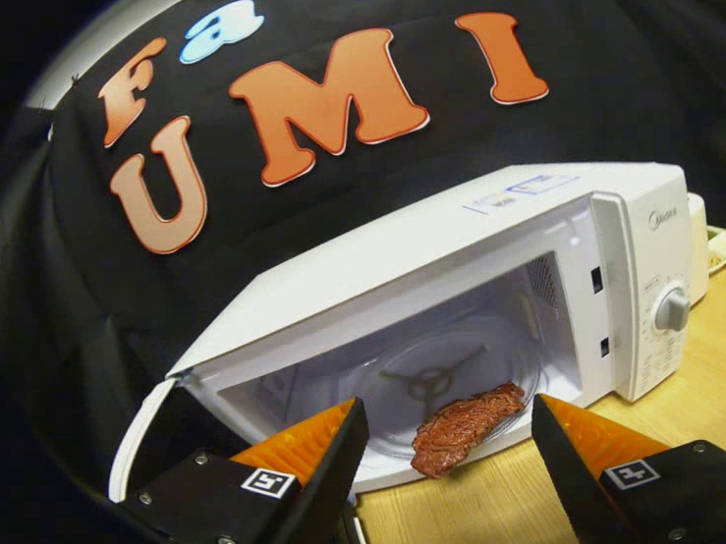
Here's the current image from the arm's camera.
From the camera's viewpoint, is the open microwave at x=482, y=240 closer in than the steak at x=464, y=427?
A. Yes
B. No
A
